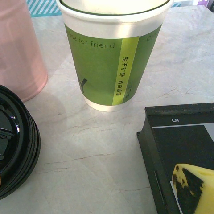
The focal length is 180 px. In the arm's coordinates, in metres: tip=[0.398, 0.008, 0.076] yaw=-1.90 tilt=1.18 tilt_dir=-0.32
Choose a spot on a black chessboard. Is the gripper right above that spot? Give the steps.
Black chessboard: pixel (183, 147)
Going straight down, the gripper lands at: (89, 203)
Offset right in the picture ≈ 0.069 m
Offset up in the picture ≈ 0.025 m
Picture right, in the arm's axes = (cos(yaw), sin(yaw)) = (cos(-1.90), sin(-1.90)) = (-0.323, -0.946)
Picture up, in the arm's axes = (-sin(yaw), cos(yaw)) = (0.946, -0.323)
Move = offset right × picture right + offset up × picture up = 0.069 × (-0.323, -0.946) + 0.025 × (0.946, -0.323) = (0.001, -0.073) m
New position = tip + move = (0.398, 0.008) + (0.001, -0.073) = (0.399, -0.065) m
Distance to move = √(0.001² + (-0.073)²) = 0.073 m
Lined up (within 0.02 m)? 0.073 ≥ 0.02, so no
